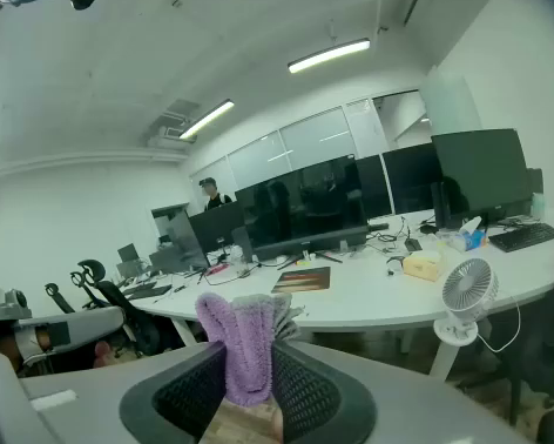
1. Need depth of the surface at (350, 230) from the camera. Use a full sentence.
The depth of the surface at (350, 230) is 85.6 cm.
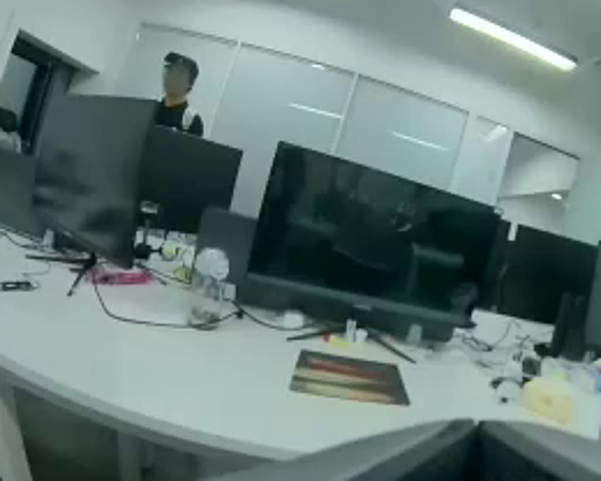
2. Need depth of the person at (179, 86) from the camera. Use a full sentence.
The depth of the person at (179, 86) is 204.8 cm.
